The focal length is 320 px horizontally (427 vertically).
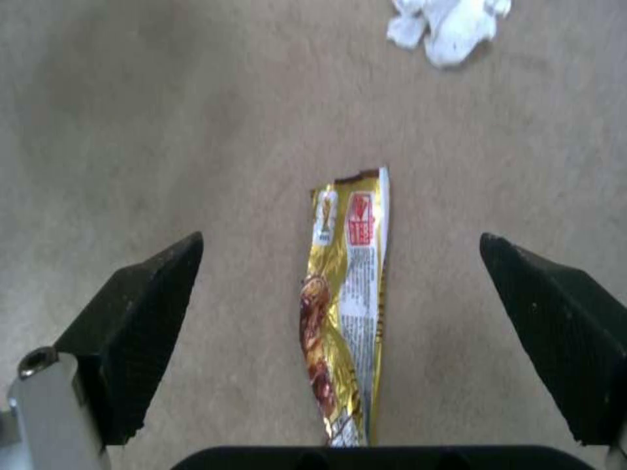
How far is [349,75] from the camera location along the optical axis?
28.2 centimetres

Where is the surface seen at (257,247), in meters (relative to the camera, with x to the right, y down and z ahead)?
(-0.045, 0.008, 0.260)

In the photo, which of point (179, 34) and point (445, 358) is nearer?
point (445, 358)

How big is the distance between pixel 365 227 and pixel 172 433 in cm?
18.6

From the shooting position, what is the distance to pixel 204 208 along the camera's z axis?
0.268m

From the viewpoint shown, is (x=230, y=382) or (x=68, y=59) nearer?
(x=230, y=382)

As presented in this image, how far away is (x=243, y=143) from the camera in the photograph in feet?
0.908

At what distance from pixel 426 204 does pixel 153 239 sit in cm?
22.6

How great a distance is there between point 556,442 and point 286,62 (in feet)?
1.023

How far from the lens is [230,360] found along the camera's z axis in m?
0.245

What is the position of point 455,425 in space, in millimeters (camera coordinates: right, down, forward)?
(105, 105, 232)

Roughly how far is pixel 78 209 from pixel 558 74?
0.428 meters

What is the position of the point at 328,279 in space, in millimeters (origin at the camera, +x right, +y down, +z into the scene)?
(11, 25, 239)

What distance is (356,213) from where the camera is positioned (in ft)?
0.805

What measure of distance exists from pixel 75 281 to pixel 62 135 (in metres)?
0.105

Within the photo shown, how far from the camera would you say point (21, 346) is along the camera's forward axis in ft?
0.844

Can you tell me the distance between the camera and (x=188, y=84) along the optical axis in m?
0.289

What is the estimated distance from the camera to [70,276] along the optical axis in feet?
0.870

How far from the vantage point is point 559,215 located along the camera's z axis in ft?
0.831

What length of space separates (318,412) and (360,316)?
0.062m
